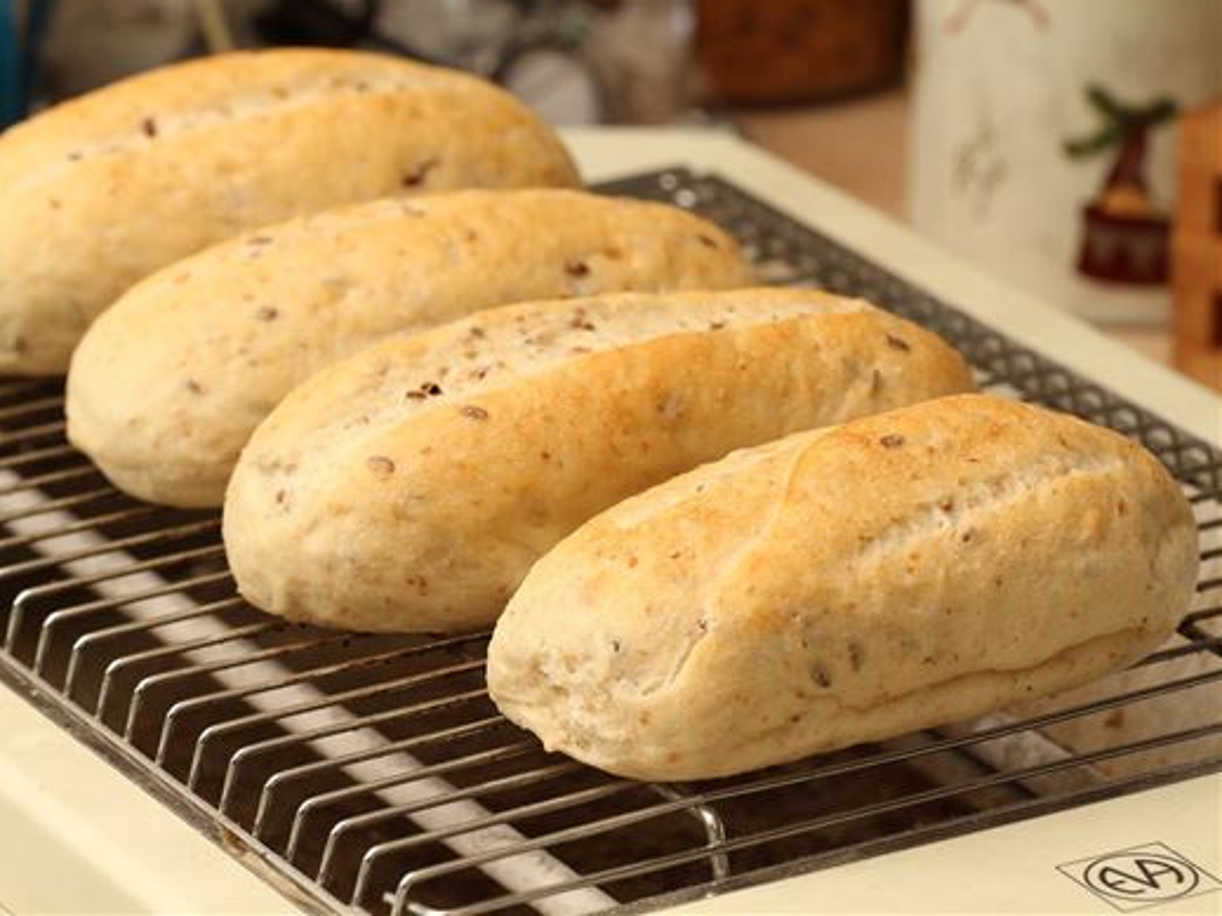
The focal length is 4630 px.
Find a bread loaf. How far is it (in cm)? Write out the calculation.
Pixel: (535, 439)
Edges: (231, 538), (938, 340)
Size in the image = √((938 - 231)² + (538 - 340)²) = 734 px
Actual size ≈ 15.5 cm
Distance = focal length · actual size / size in the image = 4630 · 15.5 / 734 = 97.8 cm
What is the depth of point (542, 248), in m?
1.06
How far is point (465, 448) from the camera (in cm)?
96.4
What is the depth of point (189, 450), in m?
1.02
